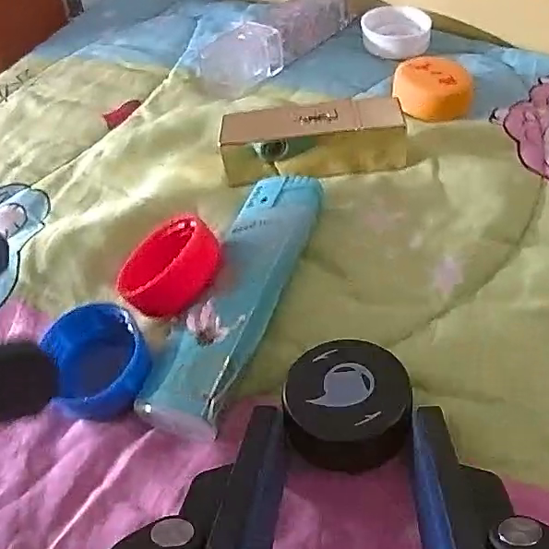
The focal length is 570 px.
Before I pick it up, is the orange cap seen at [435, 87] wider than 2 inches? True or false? False
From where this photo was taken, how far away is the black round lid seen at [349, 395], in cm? 12.1 centimetres
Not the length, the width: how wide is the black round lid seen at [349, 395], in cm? 2.8 centimetres
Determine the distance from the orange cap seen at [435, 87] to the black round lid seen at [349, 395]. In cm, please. 12.4 centimetres
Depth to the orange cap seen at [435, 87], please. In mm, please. 196 millimetres
